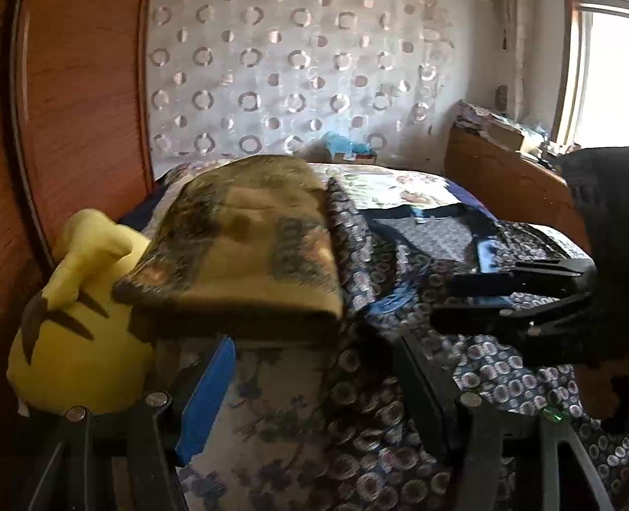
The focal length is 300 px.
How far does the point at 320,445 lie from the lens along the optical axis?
0.495 ft

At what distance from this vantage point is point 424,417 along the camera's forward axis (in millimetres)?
74

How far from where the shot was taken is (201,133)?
1.792 metres

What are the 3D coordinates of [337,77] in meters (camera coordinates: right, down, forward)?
(0.155, -1.191, 1.747)

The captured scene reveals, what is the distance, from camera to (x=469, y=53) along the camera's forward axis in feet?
5.480

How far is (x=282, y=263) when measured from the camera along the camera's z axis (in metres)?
0.221

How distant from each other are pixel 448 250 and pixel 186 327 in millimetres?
310

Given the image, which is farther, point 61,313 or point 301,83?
point 301,83

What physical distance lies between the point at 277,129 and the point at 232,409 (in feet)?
6.444

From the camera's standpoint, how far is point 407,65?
1.715m

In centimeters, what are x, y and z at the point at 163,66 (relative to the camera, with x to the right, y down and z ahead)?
(-97.5, -124.1, 148.0)

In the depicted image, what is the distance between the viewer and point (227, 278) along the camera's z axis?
0.688 feet

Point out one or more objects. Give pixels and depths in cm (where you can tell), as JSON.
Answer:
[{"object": "folded brown blanket", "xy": [244, 251], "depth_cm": 23.8}, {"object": "yellow plush toy", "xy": [79, 329], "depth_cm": 29.3}, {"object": "reddish wooden wardrobe", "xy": [55, 111]}, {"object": "dark garment", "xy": [418, 450]}, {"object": "bed", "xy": [273, 426], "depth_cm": 16.1}]

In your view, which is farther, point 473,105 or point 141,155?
point 473,105

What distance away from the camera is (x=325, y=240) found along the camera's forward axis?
253 millimetres

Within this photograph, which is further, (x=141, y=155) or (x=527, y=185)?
(x=527, y=185)

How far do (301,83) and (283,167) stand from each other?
170.5cm

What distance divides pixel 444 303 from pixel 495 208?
1.775 metres
